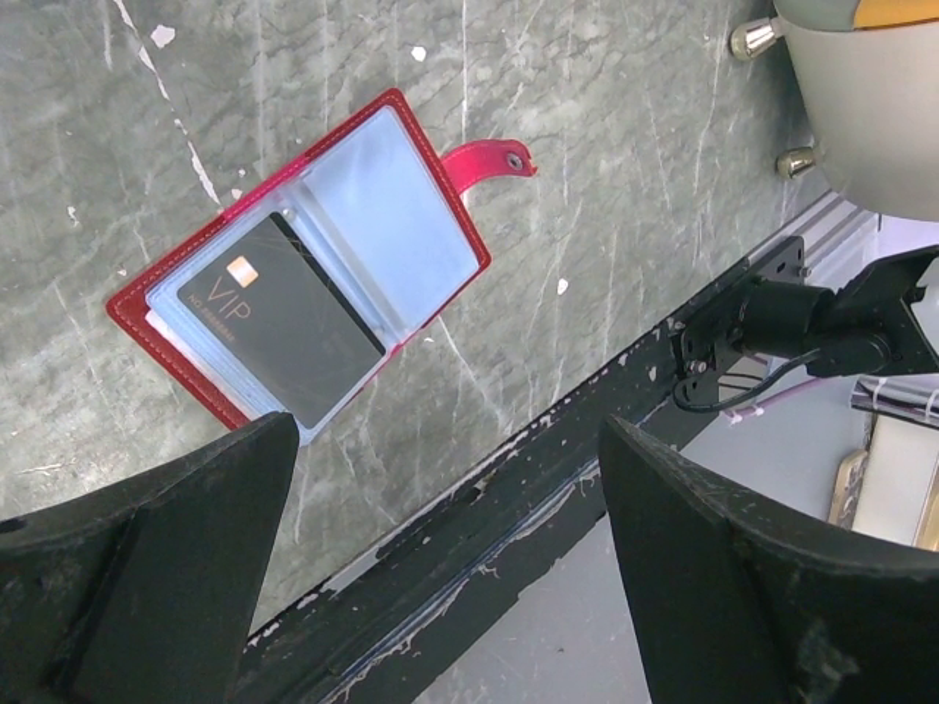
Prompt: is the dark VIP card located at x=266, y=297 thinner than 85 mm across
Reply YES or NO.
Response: YES

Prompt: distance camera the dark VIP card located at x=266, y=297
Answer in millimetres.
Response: 243

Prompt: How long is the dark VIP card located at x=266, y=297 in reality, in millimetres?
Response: 84

